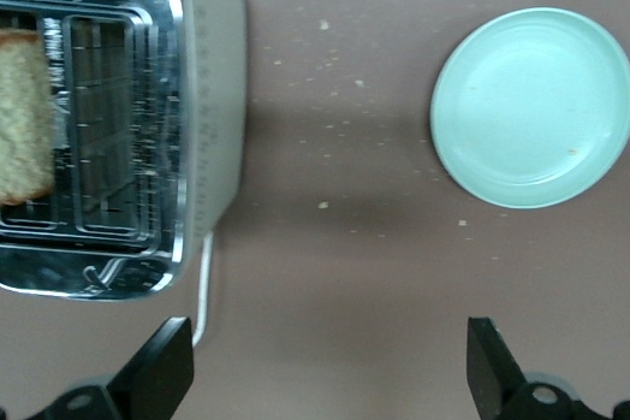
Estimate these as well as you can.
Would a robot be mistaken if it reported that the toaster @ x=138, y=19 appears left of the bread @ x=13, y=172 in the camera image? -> Yes
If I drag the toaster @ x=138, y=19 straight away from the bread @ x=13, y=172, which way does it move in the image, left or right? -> Right
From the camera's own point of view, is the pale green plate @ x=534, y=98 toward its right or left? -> Right
